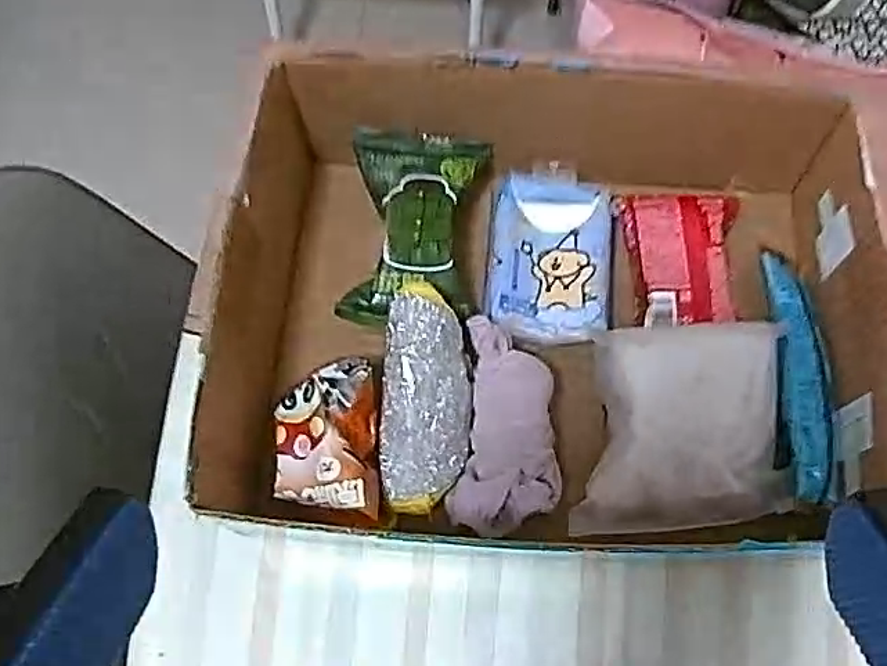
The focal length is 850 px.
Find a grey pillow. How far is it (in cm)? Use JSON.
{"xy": [682, 423], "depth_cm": 41.7}
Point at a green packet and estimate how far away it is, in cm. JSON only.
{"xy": [419, 216], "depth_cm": 47.5}
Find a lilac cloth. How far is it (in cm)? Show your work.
Location: (509, 442)
Opposite edges: (498, 534), (523, 349)
Apparent span = √((523 - 498)² + (534 - 349)²) = 187 px
Physical span ≈ 10.0 cm
Distance from the camera = focal length · physical span / apparent span = 850 · 10.0 / 187 = 45.5 cm
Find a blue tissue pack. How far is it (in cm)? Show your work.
Location: (547, 258)
Opposite edges: (545, 343), (551, 176)
Apparent span = √((551 - 545)² + (343 - 176)²) = 167 px
Physical span ≈ 10.1 cm
Distance from the camera = focal length · physical span / apparent span = 850 · 10.1 / 167 = 51.4 cm
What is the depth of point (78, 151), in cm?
142.2
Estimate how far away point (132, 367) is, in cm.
53.5
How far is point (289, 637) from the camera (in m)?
0.420
